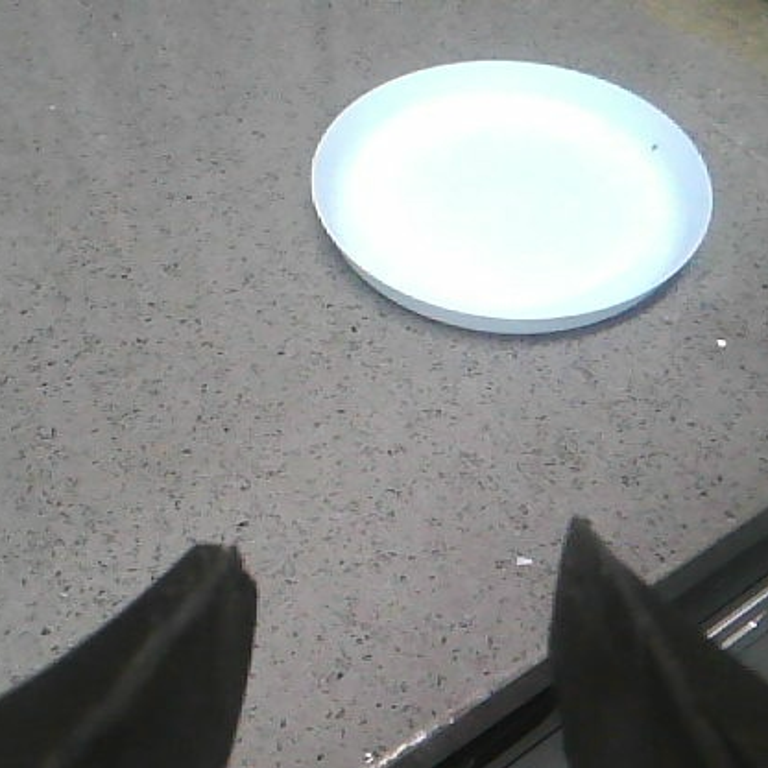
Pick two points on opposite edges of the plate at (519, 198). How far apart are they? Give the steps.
Real size ~ 18.2 cm
Edges: (312, 197), (711, 197)
Size in the image = 711 - 312 = 399 px
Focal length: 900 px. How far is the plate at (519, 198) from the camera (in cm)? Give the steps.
Depth = focal length * real size / size in the image = 900 * 18.2 / 399 = 41.1 cm
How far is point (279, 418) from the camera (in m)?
0.360
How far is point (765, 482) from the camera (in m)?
0.343
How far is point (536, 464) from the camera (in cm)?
34.7
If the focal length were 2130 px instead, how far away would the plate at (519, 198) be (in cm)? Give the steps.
Depth = focal length * real size / size in the image = 2130 * 18.2 / 399 = 97.2 cm
